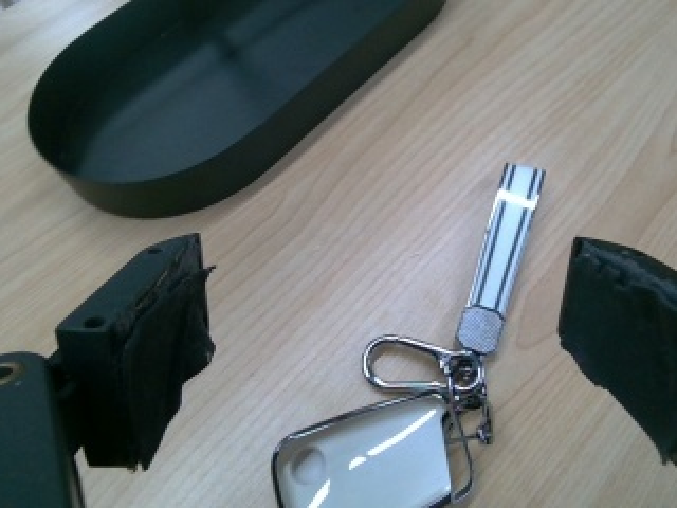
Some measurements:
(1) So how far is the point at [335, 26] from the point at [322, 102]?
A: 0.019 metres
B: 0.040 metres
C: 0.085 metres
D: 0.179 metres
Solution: C
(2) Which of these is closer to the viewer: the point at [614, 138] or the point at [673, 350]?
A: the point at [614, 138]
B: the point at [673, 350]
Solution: B
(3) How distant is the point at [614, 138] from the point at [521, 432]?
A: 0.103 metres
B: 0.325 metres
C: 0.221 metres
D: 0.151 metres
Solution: D
